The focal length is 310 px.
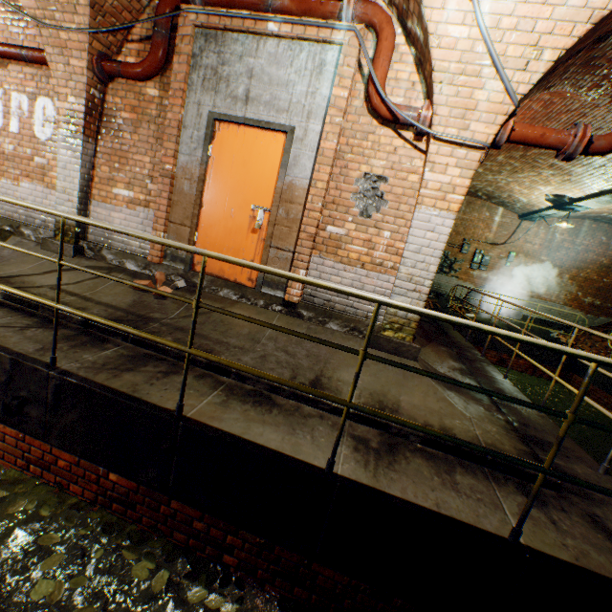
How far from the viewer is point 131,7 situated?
413 cm

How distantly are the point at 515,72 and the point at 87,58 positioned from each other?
5.30 meters

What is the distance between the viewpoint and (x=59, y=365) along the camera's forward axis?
2.69 m

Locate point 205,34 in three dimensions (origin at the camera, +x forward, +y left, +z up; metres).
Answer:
(4.04, 1.33, 3.57)

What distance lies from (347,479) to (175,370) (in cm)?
193

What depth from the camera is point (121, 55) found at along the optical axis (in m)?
4.43

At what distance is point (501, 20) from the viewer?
2828 millimetres

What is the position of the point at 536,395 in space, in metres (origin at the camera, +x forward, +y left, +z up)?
(11.03, -8.33, -3.22)

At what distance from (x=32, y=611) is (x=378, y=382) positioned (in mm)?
4432

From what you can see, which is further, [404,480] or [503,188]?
[503,188]

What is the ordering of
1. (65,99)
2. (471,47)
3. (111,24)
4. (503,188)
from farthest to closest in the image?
(503,188), (65,99), (111,24), (471,47)

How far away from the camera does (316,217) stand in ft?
13.1

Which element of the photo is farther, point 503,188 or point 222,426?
point 503,188

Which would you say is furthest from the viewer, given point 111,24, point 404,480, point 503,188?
point 503,188

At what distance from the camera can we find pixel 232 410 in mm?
2654

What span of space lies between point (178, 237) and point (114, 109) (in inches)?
84.5

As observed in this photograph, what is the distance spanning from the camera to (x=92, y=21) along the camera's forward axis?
3.97m

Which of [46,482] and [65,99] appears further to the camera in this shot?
[65,99]

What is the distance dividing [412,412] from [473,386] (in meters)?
1.37

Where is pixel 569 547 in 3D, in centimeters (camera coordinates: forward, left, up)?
(207, -178, -163)

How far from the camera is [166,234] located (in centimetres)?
462

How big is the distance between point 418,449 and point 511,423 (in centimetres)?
154

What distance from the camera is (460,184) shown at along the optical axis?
3.51 m
